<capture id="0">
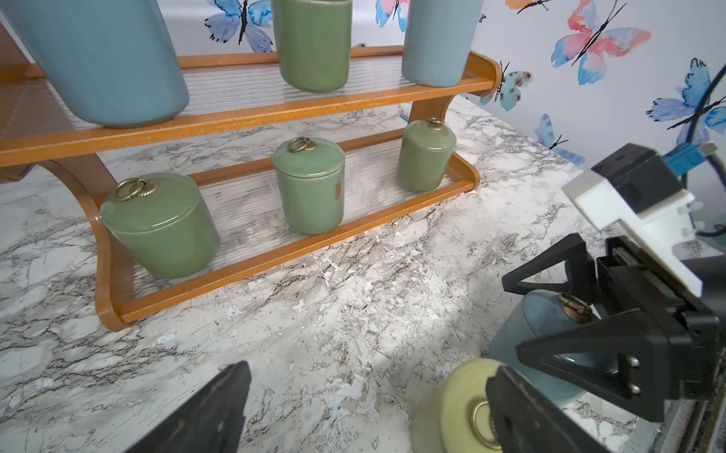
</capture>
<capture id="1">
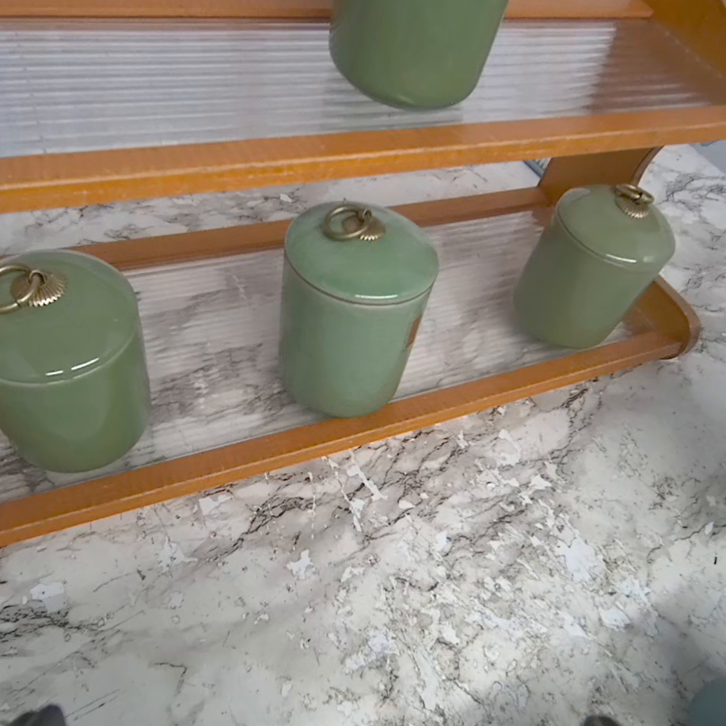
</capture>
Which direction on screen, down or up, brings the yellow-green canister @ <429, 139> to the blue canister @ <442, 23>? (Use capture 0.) Up
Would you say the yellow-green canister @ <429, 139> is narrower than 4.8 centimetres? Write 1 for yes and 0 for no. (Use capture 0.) 0
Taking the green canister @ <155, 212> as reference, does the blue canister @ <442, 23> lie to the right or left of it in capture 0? Right
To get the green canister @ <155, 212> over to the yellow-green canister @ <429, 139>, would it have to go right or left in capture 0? Right
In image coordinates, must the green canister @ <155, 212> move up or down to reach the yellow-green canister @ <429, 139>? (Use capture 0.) Up
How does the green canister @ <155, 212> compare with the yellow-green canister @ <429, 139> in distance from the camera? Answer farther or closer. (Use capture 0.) Closer
